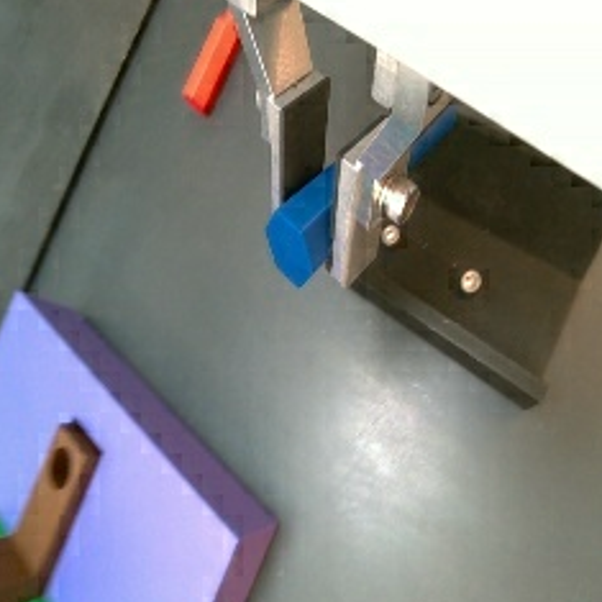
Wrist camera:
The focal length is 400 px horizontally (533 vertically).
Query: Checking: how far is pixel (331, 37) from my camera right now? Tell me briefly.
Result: Maybe 303 millimeters.
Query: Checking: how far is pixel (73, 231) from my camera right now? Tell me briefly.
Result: Maybe 372 millimeters.
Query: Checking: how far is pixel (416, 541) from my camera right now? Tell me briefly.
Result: Maybe 219 millimeters.
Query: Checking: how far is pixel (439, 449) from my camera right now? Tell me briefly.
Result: Maybe 224 millimeters.
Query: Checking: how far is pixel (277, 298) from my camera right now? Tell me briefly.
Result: Maybe 279 millimeters.
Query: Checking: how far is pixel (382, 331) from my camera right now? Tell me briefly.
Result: Maybe 248 millimeters.
